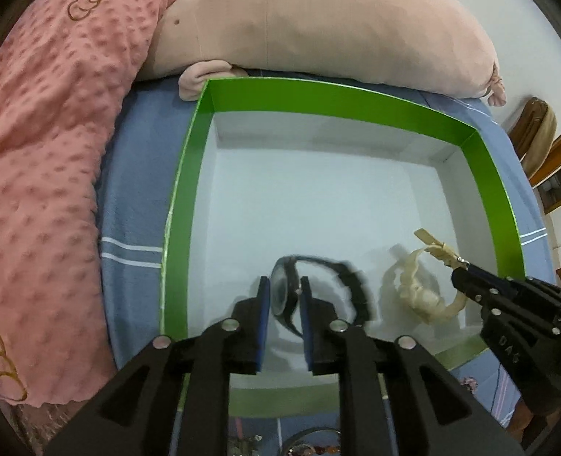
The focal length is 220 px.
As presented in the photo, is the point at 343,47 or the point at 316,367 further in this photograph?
the point at 343,47

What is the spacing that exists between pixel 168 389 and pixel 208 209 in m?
0.14

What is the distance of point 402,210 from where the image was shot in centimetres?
19.1

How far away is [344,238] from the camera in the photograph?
0.579ft

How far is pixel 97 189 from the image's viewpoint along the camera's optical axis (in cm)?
16.2

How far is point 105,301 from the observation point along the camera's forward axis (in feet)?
0.43

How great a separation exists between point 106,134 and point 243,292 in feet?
0.70

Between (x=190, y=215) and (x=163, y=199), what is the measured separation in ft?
0.24

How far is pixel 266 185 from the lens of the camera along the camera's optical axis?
0.19m

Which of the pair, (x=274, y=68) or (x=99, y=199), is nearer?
(x=99, y=199)

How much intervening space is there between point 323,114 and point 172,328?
0.606 feet

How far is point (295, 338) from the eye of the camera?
0.15m

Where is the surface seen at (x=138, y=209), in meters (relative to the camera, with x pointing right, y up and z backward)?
(-0.127, 0.016, -0.171)

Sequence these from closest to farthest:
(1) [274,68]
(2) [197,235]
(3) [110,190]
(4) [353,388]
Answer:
(4) [353,388]
(2) [197,235]
(3) [110,190]
(1) [274,68]

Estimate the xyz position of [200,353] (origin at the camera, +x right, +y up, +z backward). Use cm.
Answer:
(-2.6, -4.1, -6.1)

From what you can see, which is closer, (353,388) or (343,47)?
(353,388)

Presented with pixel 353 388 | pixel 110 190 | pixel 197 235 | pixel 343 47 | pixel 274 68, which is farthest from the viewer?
pixel 274 68

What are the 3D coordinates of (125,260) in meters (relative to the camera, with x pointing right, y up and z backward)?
(-0.130, -0.028, -0.154)

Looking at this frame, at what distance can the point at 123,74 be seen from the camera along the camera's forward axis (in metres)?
0.15

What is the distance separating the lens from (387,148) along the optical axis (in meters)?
0.20

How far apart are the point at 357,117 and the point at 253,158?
0.10m

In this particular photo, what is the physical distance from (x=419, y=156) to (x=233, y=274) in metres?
0.23

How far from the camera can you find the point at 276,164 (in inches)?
7.66
